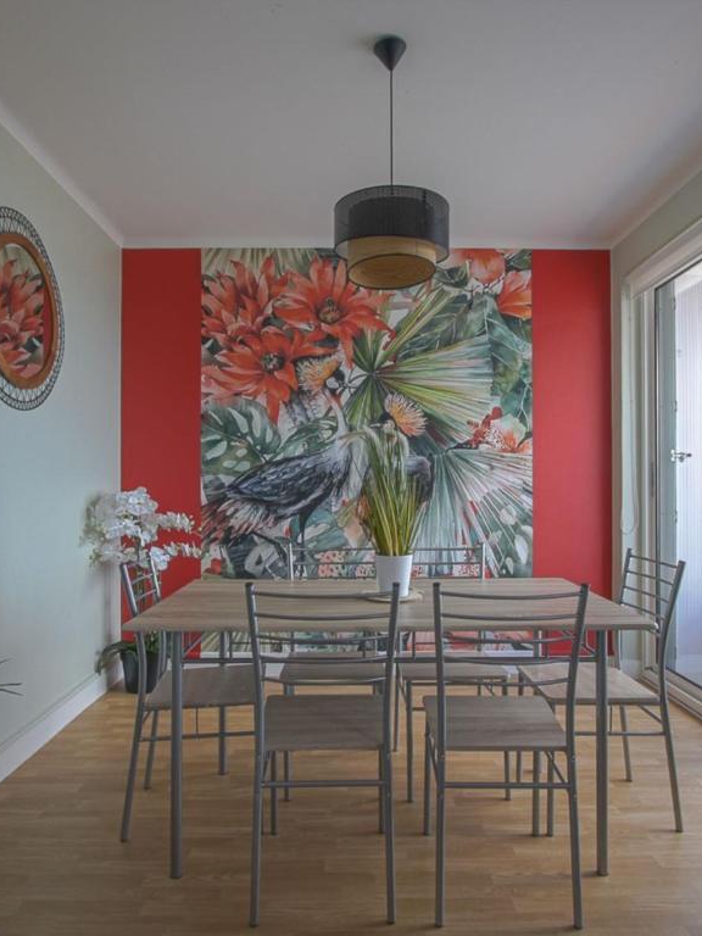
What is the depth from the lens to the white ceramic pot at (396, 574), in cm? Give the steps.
Opposite edges: (403, 555), (403, 600)
Real size across the line of sight ~ 15.9 cm
Size in pixels = 600 - 555 = 45 px
Focal length ~ 710 px
Depth = focal length * real size / size in pixels = 710 * 15.9 / 45 = 250.9 cm
